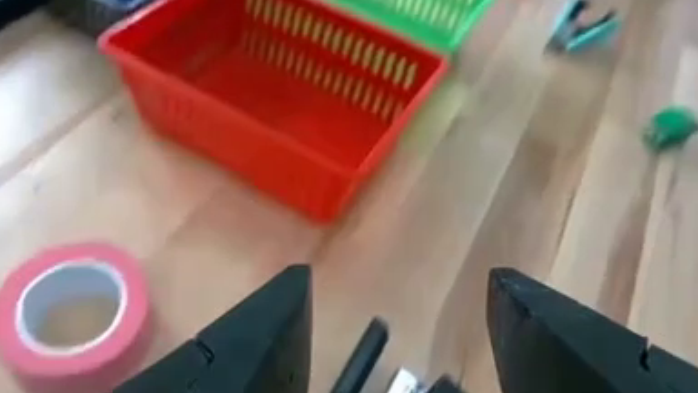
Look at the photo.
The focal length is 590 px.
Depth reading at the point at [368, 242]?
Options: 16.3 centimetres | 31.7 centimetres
31.7 centimetres

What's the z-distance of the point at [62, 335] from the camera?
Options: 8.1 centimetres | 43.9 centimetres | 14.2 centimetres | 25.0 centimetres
25.0 centimetres

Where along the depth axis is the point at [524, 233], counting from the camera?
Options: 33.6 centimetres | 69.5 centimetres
33.6 centimetres

